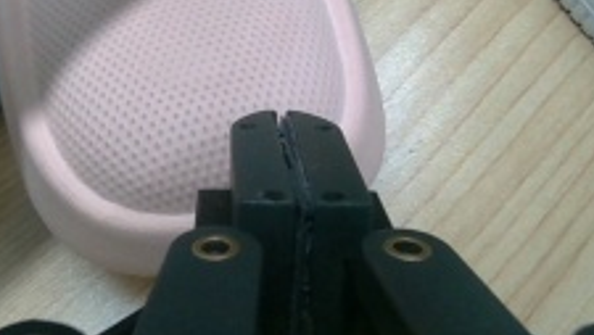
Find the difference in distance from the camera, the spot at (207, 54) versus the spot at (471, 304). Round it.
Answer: 2 inches
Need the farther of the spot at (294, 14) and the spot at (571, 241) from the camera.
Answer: the spot at (571, 241)
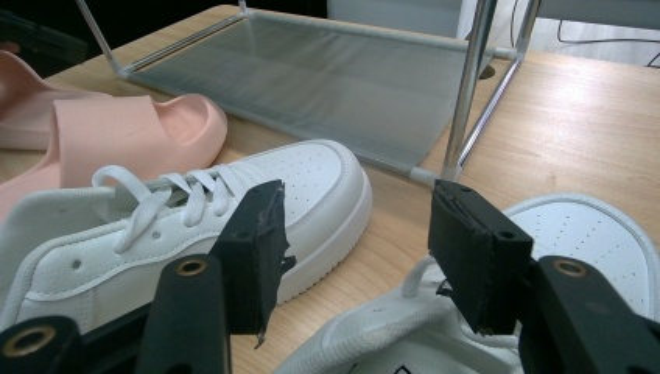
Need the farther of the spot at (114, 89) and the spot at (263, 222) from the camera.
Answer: the spot at (114, 89)
